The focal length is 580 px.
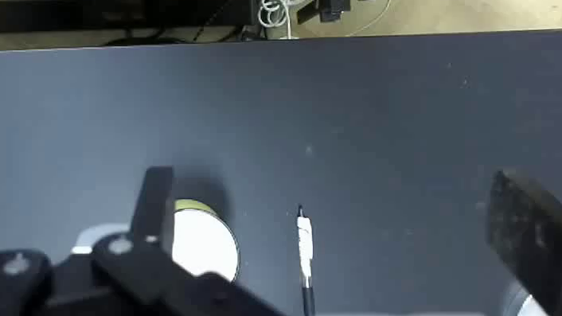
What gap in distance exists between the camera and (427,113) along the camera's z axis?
0.667m

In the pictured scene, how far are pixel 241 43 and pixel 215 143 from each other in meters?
0.111

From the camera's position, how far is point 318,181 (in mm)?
649

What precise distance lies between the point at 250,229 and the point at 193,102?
15.1 cm

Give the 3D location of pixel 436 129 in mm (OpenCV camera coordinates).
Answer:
(172, -33, 671)

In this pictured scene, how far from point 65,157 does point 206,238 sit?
0.177 meters

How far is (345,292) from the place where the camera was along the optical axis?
668mm

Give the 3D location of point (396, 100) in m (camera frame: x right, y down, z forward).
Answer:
(0.126, -0.064, 0.658)

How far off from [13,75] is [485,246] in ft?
1.809

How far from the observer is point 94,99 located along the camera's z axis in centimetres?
58.9

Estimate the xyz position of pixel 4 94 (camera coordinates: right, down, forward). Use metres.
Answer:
(-0.282, -0.065, 0.570)

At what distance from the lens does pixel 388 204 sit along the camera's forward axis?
66.8 centimetres

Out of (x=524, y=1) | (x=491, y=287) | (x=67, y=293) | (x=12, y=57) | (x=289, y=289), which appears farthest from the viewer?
(x=524, y=1)

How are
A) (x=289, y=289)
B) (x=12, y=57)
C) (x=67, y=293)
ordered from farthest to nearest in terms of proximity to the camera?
(x=289, y=289)
(x=12, y=57)
(x=67, y=293)

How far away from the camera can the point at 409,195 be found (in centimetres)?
67.2

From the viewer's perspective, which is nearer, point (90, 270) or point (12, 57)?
point (90, 270)

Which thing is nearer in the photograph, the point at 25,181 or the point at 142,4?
the point at 25,181

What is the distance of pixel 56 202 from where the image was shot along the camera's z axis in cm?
59.2

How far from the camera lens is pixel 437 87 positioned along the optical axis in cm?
66.6

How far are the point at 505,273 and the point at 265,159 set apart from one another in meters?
0.310

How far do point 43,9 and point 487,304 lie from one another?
994 millimetres

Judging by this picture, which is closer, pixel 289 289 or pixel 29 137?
pixel 29 137

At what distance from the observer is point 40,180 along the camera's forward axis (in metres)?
0.587
